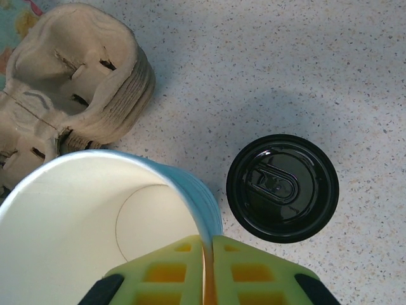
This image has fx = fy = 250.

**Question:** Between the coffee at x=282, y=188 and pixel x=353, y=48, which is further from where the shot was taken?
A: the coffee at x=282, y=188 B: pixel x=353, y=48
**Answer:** B

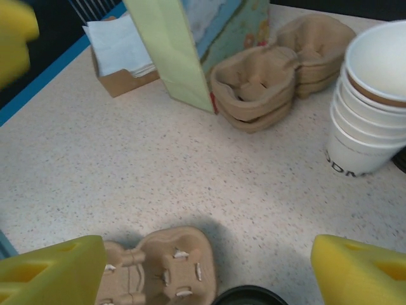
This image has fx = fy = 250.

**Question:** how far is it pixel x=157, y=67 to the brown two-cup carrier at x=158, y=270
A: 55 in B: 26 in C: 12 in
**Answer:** C

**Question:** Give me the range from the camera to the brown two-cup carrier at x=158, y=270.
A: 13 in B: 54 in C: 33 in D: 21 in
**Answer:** A

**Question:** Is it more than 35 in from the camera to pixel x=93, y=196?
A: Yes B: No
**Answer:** B

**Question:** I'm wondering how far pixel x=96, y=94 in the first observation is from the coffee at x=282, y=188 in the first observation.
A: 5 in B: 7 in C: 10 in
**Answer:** B

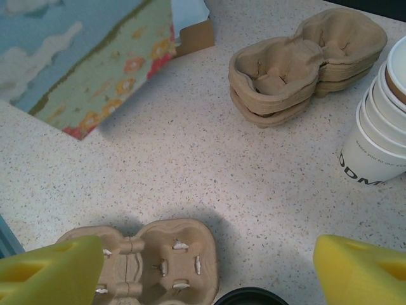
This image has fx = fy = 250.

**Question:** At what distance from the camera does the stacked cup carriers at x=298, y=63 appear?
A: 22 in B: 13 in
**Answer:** B

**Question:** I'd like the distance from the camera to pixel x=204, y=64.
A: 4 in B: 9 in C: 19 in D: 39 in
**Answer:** C

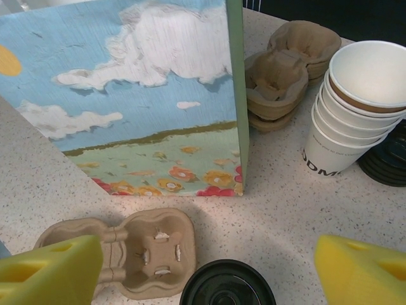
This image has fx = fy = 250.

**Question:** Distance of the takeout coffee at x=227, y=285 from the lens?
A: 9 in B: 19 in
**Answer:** A

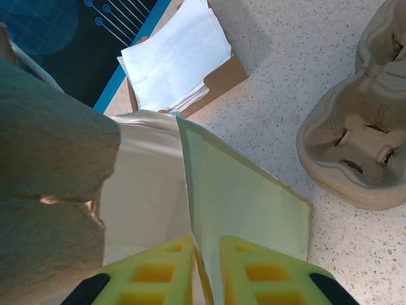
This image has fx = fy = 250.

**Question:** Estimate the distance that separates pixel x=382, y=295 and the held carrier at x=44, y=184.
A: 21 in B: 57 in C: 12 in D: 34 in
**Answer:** C

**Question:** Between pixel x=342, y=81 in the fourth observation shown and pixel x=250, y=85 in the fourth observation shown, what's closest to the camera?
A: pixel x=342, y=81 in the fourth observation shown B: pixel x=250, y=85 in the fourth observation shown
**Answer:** A

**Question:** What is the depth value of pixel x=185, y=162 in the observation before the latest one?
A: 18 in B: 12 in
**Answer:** B

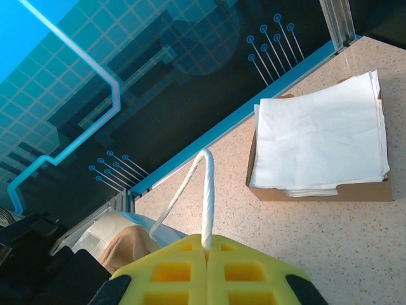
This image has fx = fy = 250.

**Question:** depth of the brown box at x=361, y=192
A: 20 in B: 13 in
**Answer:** B

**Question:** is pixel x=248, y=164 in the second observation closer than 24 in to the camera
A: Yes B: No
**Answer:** A

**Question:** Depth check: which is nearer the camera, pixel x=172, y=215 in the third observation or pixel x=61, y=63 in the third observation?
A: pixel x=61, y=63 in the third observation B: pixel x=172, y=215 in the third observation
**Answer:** A

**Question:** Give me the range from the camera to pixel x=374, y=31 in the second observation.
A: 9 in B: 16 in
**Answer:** A

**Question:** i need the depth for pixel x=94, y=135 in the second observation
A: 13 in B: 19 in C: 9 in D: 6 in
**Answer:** B

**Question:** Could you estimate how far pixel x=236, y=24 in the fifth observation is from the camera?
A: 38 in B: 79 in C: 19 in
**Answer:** C

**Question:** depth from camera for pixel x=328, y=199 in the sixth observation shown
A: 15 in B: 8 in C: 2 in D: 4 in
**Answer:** A

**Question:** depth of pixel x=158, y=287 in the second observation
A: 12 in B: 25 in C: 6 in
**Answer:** A

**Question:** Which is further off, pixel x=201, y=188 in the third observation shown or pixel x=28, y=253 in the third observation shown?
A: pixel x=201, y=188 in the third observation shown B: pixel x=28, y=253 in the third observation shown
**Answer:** A

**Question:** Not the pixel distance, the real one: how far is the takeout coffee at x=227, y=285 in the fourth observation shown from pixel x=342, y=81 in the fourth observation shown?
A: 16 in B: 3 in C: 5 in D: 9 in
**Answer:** D

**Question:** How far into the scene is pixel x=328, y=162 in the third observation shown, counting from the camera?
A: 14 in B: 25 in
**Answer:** A

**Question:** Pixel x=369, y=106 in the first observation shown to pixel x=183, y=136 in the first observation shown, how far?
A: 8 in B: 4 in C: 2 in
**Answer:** A

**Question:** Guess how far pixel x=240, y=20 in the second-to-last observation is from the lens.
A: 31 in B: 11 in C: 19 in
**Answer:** C

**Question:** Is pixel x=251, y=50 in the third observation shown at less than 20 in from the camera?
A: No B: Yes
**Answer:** B

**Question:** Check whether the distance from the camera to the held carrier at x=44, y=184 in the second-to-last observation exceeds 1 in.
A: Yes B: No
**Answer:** A

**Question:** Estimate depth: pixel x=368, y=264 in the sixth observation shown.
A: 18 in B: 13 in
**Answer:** B

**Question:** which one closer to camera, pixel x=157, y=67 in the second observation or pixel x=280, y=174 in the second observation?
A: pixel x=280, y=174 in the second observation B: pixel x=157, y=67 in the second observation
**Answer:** A

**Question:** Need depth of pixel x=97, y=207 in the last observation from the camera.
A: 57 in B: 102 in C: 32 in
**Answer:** C

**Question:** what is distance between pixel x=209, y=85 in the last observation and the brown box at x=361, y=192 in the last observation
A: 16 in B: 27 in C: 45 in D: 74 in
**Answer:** A

